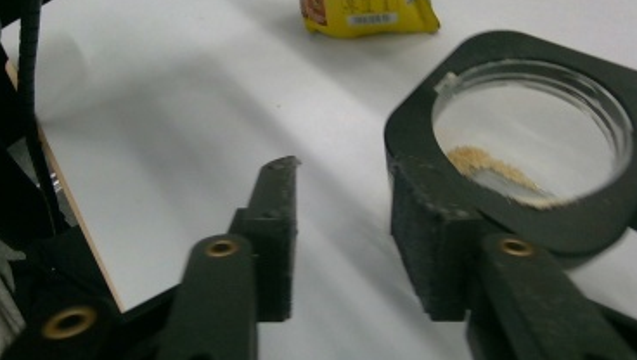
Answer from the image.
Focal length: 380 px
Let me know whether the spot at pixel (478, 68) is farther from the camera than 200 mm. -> no
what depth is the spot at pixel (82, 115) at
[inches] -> 11.8 in
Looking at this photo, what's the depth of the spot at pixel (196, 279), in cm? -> 6.3 cm
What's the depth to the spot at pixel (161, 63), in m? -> 0.312 m
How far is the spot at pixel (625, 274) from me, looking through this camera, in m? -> 0.164 m
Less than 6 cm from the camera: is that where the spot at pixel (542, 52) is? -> no
